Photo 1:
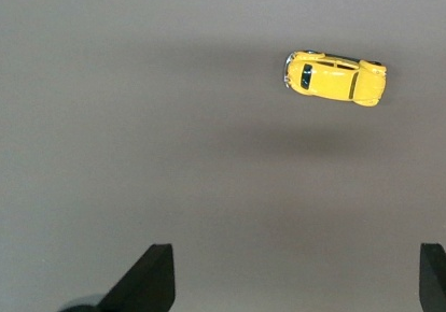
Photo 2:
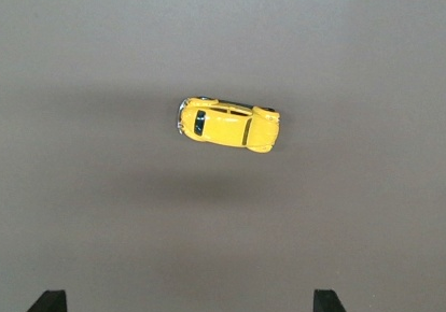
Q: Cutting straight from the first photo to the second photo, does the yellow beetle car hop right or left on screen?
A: left
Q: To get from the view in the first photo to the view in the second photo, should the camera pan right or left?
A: right
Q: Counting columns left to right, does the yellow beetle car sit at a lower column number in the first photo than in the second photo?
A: no
